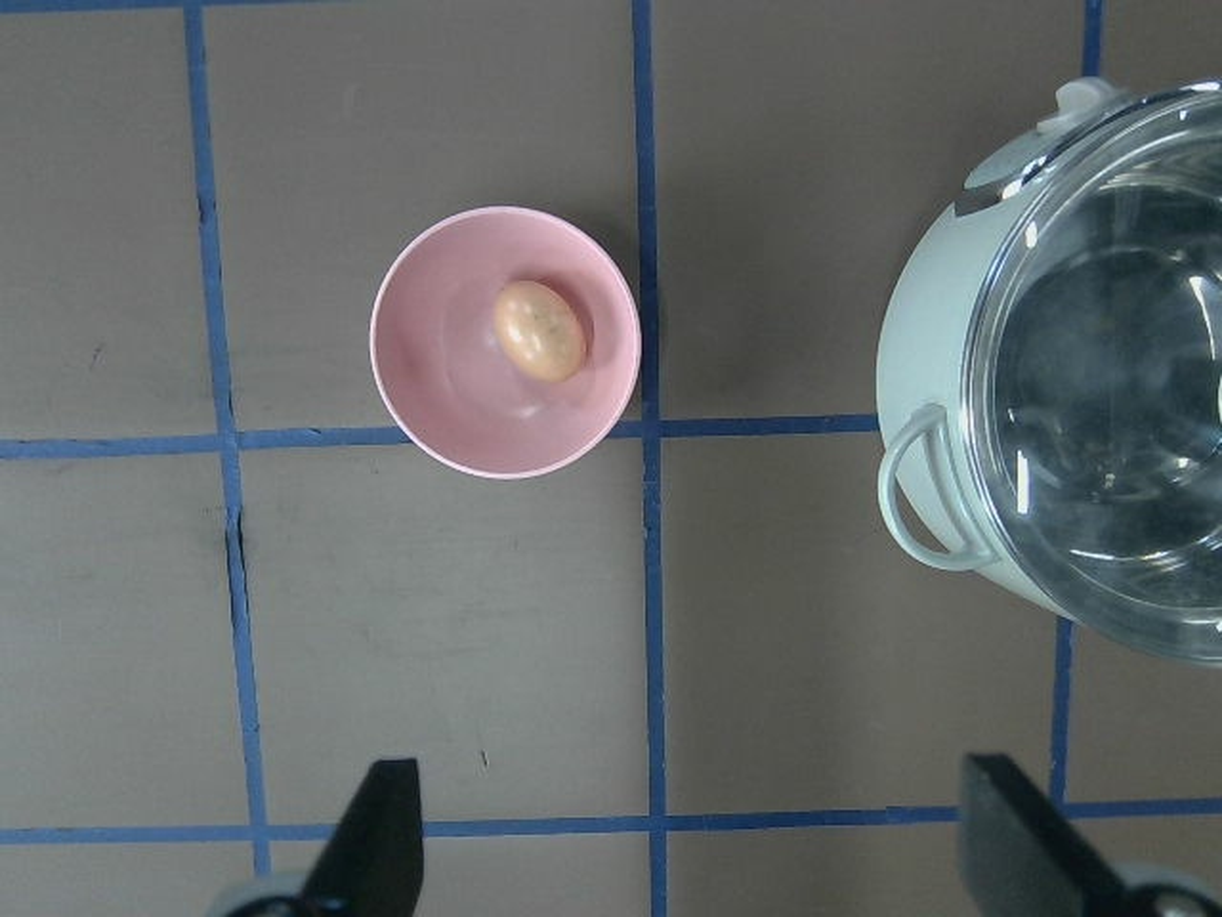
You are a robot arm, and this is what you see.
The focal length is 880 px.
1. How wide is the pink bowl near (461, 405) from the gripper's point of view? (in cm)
~13.4 centimetres.
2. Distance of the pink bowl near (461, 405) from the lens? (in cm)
~47.8 centimetres.
